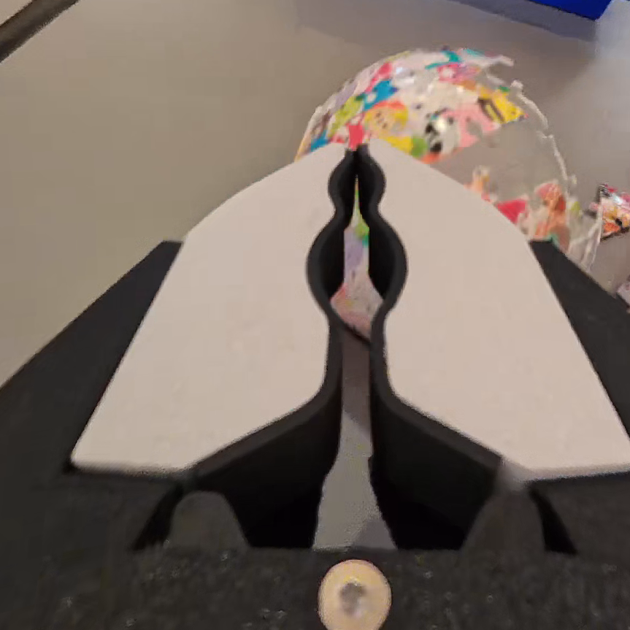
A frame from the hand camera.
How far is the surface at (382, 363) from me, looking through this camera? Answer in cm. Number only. 7.7
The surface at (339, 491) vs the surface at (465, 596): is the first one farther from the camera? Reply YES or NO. YES
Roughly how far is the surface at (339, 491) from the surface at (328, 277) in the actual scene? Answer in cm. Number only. 18.2
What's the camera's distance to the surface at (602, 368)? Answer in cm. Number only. 7.4
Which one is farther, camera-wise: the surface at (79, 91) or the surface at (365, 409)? surface at (79, 91)
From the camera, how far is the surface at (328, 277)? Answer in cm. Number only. 10.0
